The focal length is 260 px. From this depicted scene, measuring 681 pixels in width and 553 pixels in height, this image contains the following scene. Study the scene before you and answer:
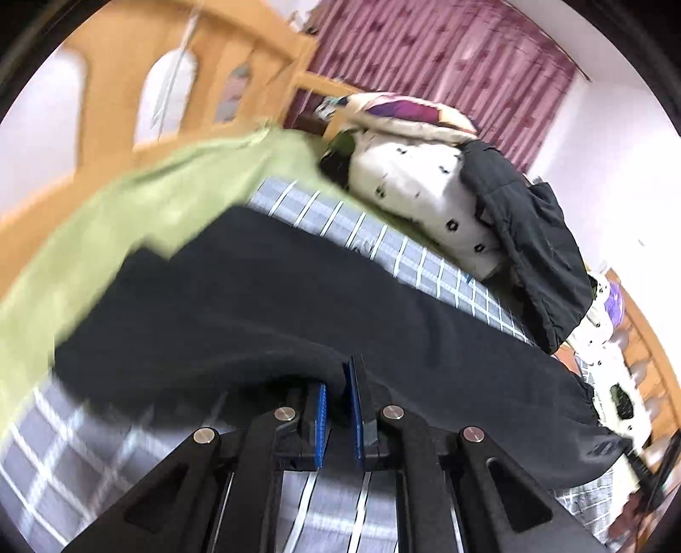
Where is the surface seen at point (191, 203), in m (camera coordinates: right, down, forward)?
(-0.200, -0.127, 0.307)

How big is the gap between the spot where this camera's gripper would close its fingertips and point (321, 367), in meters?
0.034

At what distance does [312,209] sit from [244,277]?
0.196m

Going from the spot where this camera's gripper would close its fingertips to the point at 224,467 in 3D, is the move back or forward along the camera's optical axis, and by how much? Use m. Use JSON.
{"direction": "back", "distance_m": 0.073}

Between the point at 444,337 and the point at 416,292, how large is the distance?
0.077 meters

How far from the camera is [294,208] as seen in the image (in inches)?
15.17

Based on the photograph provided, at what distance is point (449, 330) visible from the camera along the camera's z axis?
1.095ft

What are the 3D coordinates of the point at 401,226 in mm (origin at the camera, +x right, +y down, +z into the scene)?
(142, -153, 550)

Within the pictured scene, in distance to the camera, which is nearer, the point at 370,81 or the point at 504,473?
the point at 504,473

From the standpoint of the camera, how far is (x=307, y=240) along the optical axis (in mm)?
330

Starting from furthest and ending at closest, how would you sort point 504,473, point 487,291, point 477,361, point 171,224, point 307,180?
point 307,180 > point 487,291 > point 477,361 > point 171,224 > point 504,473

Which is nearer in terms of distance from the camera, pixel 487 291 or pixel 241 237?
pixel 241 237

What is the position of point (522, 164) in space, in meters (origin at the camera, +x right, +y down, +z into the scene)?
(1.795, -1.261, 1.815)

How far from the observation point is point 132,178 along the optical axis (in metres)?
0.269

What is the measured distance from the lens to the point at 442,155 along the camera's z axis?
1.627 feet

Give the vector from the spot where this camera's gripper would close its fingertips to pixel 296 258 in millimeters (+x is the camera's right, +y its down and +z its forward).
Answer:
(-46, -78, 171)

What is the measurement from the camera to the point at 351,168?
53.8 centimetres

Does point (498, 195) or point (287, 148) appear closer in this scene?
point (498, 195)

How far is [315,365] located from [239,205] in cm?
29.7

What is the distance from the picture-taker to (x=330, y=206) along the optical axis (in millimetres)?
406

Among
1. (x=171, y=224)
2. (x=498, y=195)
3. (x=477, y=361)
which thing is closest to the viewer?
(x=171, y=224)

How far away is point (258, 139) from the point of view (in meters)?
0.641

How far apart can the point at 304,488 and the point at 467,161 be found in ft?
1.861

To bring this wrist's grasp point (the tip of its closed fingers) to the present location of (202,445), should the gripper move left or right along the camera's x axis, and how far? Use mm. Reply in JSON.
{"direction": "left", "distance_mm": 37}

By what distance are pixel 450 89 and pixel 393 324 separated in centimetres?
227.2

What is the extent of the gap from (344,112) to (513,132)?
2146mm

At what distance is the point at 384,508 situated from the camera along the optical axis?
111 mm
